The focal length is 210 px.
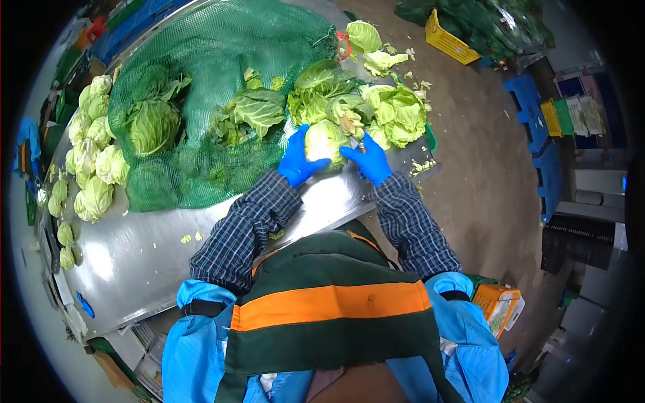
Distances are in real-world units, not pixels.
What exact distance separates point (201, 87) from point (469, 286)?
816 mm

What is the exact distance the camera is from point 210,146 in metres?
0.44

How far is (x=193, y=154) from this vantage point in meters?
0.42

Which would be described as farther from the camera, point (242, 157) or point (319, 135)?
point (242, 157)

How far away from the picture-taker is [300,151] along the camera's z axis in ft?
1.36

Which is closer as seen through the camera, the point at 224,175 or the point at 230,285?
the point at 230,285

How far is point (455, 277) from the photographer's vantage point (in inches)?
10.88

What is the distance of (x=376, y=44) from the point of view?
507mm

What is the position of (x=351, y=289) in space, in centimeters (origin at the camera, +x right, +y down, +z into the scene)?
(2.8, 9.2, 21.8)

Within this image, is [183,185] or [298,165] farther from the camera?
[183,185]

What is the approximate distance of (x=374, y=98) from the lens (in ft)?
1.61

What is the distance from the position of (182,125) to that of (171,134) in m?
0.08

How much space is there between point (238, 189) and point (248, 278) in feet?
0.82

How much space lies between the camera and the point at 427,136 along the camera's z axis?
1.12m

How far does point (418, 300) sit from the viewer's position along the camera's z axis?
0.20m

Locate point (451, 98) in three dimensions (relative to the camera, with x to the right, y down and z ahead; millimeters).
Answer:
(1123, -981, 1432)

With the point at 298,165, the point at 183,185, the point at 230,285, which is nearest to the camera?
the point at 230,285

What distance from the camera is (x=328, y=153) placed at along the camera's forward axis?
0.44 m

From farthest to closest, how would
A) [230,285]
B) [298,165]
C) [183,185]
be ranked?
[183,185]
[298,165]
[230,285]

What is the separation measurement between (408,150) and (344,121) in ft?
0.88

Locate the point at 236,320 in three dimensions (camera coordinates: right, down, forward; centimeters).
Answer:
(-10.5, 13.2, 19.8)

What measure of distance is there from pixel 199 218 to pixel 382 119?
1.992ft

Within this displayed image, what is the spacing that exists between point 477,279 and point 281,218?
178.3 cm
